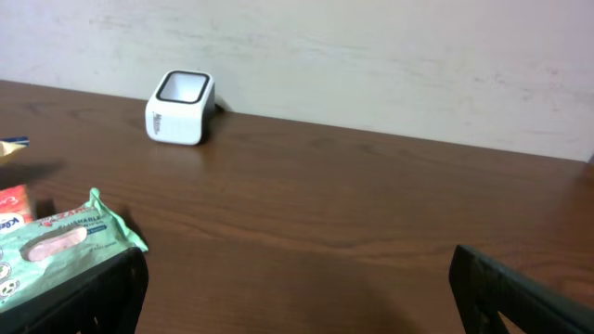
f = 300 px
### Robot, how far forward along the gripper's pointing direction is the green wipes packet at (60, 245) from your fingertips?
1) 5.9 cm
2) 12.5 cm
2) 12.5 cm

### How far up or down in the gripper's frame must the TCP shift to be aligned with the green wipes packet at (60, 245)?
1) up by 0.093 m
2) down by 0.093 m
2) down by 0.093 m

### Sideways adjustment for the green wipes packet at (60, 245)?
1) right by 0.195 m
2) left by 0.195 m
2) left by 0.195 m

